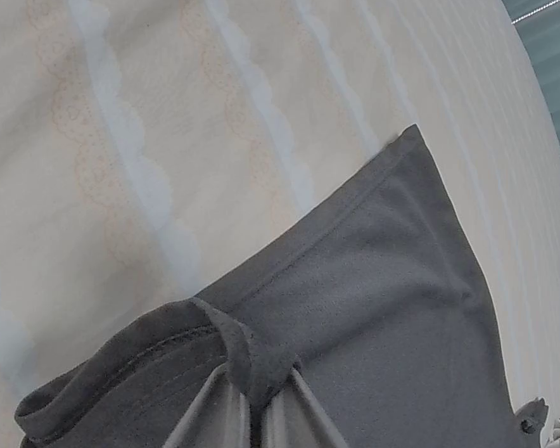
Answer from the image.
**What's the camera depth reading for point (298, 117)?**
about 0.19 m

**camera to point (60, 122) distance pls**
about 0.11 m

**In this image, which is closer: point (241, 159) or point (19, 215)?**
point (19, 215)

**How far into the scene is point (65, 85), counting from the camera?**
about 0.11 m

**how far is it point (19, 215) to point (241, 159)**
about 0.10 m

**quick check: point (28, 219) or point (149, 202) closer to cam?**
point (28, 219)

